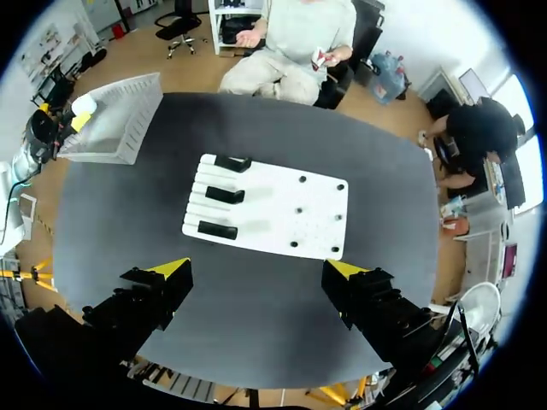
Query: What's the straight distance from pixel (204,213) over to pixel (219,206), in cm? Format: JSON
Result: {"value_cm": 2.9}
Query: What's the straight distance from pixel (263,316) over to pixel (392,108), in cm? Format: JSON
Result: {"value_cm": 222.9}
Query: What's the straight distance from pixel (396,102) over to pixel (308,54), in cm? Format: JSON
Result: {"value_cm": 166.8}
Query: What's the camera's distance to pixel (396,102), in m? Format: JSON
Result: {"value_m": 1.485}
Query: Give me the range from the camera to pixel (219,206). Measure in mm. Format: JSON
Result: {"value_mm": 316}
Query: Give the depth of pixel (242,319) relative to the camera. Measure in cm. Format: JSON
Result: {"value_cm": 27.5}
